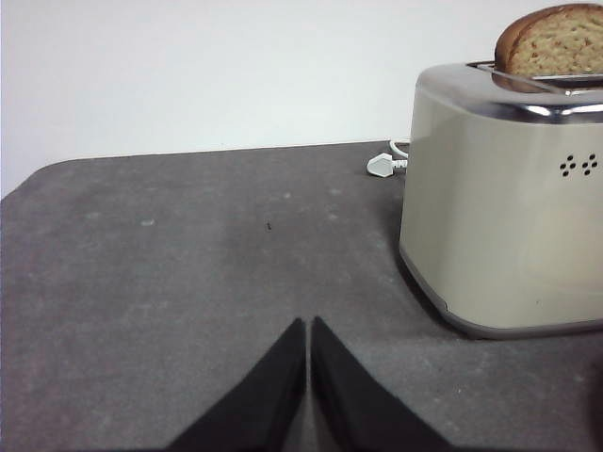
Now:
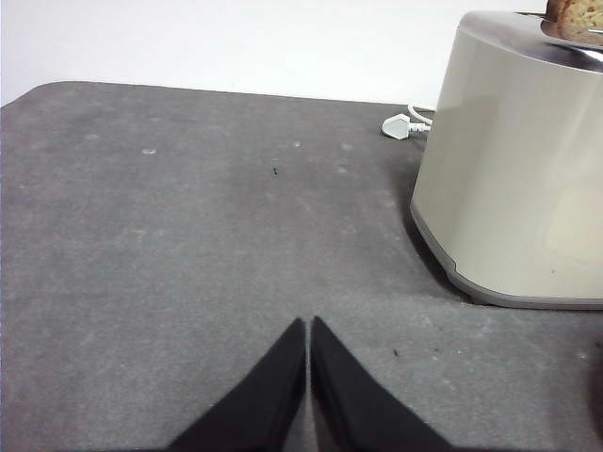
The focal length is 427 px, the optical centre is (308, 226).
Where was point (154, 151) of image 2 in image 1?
[152, 221]
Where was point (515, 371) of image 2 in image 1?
[516, 404]
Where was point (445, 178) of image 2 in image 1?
[425, 222]
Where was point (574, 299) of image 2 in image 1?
[564, 324]
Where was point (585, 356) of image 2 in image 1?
[583, 379]
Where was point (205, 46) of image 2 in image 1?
[192, 112]
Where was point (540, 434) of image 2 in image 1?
out of view
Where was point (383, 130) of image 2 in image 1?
[369, 170]
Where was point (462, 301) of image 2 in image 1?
[458, 338]
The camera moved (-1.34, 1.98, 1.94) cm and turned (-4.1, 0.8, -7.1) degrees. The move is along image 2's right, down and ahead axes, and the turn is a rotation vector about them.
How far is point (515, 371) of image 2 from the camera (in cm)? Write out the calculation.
In image 1: (516, 404)
Lens distortion: small
Without the rotation = (516, 404) rotated by (4.1, -0.8, 7.1) degrees = (482, 391)
Parallax in x = 482 - 515 = -33 px
Pixels from centre = 482 - 308 = 174 px
Depth = (focal length * move right - pixels from centre * move ahead) / parallax = (427 * (-1.34) - 174 * 1.94) / (-33) = (-572.18 - 337.56) / (-33) = -909.74 / (-33) = 27.6 cm
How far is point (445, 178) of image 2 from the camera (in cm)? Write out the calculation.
In image 1: (425, 222)
Lens distortion: small
Without the rotation = (425, 222) rotated by (4.1, -0.8, 7.1) degrees = (420, 206)
Parallax in y = 206 - 178 = 28 px
Pixels from centre = 206 - 226 = -20 px
Depth = (focal length * move down - pixels from centre * move ahead) / parallax = (427 * 1.98 - (-20) * 1.94) / 28 = (845.46 - (-38.8)) / 28 = 884.26 / 28 = 31.6 cm
